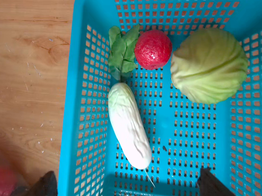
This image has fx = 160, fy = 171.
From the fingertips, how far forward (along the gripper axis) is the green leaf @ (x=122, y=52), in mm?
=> Approx. 199 mm
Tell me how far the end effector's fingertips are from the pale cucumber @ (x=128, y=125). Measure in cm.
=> Approx. 14.4 cm
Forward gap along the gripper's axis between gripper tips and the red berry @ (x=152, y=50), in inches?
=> Approx. 6.8 in
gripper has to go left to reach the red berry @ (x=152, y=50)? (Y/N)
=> N
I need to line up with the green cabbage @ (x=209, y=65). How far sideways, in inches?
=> 4.1 in right
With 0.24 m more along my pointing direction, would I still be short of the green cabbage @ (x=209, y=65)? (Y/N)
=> N
